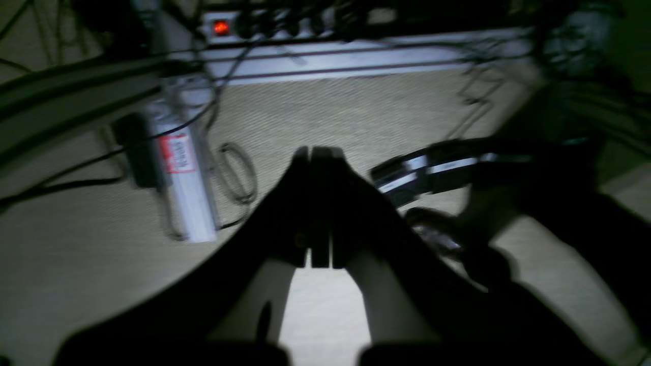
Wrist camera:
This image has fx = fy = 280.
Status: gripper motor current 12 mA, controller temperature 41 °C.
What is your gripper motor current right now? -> 12 mA.
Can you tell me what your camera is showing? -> It's a dim, blurry view of a pale surface with dark gripper fingers in front, loose cables and a pale strip on the left, and dark equipment on the right and along the top.
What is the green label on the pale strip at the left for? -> That label is red, not green.
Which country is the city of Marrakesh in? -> Marrakesh is in Morocco.
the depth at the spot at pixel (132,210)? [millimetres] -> 679
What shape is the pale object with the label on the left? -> Long, narrow and rectangular.
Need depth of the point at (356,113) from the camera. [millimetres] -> 607
